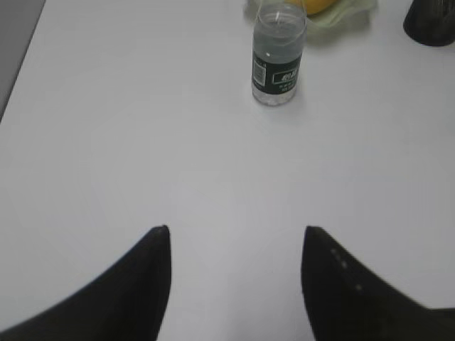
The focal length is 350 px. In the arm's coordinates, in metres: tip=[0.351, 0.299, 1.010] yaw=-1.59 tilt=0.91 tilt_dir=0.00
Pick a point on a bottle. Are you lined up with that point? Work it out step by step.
Bottle: at (280, 26)
Where the gripper would land, going straight down: (237, 331)
Offset right in the image ~ 0.047 m
Offset up in the image ~ 0.276 m
Image right, in the arm's axes = (cos(yaw), sin(yaw)) = (cos(-1.59), sin(-1.59)) = (-0.019, -1.000)
Image up, in the arm's axes = (-sin(yaw), cos(yaw)) = (1.000, -0.019)
Move = offset right * image right + offset up * image up = 0.047 * (-0.019, -1.000) + 0.276 * (1.000, -0.019) = (0.275, -0.052) m
New position = tip + move = (0.351, 0.299) + (0.275, -0.052) = (0.626, 0.247) m
Distance to move = sqrt(0.275**2 + (-0.052)**2) = 0.280 m
Lined up (within 0.02 m)? 0.280 >= 0.02, so no
